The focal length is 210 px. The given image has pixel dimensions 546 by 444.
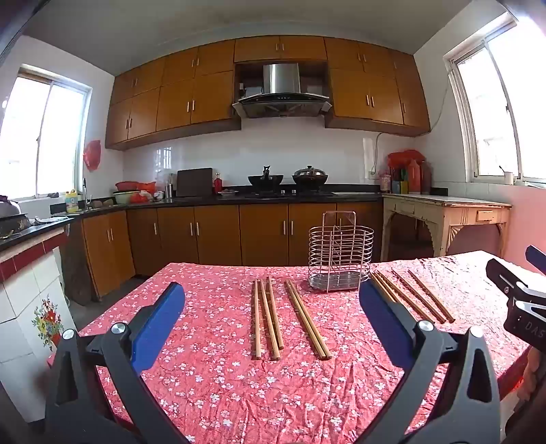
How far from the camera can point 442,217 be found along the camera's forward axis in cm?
77.5

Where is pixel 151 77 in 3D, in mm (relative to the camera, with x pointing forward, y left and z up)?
(1633, 1346, 1604)

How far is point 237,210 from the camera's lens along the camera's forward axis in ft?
5.33

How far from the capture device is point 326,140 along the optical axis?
2.05 meters

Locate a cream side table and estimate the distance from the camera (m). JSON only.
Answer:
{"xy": [444, 212], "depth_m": 0.761}

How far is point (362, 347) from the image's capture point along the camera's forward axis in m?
0.25

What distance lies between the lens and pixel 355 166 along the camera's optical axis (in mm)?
2070

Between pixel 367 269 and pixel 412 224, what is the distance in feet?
4.59

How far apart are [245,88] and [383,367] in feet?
8.12

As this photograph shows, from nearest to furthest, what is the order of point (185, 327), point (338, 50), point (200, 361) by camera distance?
point (200, 361) < point (185, 327) < point (338, 50)

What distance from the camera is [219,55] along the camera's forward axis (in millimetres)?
1580

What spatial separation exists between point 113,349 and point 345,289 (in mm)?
466

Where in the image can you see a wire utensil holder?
(340, 251)

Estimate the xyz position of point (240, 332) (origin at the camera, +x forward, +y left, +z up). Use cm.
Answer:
(31.0, 5.2, -18.1)

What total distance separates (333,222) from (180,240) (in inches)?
50.42

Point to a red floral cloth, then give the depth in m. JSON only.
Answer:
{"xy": [222, 376], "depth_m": 0.210}

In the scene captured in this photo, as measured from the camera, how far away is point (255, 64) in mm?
1644

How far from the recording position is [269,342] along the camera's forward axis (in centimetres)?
28.5

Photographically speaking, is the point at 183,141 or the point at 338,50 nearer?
the point at 338,50

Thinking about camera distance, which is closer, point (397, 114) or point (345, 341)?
point (345, 341)
